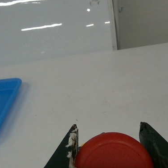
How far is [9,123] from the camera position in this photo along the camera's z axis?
482mm

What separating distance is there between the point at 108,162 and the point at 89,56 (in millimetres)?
671

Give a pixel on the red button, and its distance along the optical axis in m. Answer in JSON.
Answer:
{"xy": [115, 162], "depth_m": 0.076}

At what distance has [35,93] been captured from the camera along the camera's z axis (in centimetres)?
57.5

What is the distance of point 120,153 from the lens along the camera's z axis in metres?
0.077

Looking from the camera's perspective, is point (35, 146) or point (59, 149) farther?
point (35, 146)

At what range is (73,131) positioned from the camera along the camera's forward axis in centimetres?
8.6

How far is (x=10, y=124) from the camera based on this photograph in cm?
47.7

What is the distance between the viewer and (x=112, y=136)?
80 mm

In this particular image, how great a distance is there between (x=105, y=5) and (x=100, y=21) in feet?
0.200

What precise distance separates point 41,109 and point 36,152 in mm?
137

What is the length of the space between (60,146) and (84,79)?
528mm

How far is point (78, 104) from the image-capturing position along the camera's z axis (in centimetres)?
50.5

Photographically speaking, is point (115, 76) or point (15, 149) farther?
point (115, 76)

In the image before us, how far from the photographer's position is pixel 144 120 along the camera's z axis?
1.404ft

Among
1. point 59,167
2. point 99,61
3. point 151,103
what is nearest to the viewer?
point 59,167

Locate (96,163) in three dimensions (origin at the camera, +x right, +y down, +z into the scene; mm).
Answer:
(5, 34, 76)

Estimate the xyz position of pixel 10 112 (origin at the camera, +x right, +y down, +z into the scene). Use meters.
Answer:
(-0.206, 0.080, 0.519)
